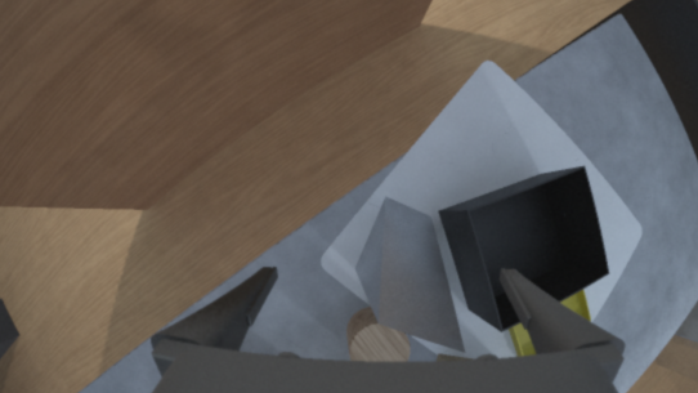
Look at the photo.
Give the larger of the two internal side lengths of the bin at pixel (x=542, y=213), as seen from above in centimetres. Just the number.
14
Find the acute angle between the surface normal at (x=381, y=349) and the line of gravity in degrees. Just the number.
0
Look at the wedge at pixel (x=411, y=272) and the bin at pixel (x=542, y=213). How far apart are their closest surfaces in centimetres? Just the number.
1
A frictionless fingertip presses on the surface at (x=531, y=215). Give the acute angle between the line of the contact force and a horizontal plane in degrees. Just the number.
90
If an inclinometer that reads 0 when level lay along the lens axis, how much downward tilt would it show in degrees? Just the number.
86
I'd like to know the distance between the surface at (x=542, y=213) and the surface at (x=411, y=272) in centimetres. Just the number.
25
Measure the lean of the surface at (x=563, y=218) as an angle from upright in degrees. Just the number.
0
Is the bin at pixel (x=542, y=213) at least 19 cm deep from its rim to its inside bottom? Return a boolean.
False
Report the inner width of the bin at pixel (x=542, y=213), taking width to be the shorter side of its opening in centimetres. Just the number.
12
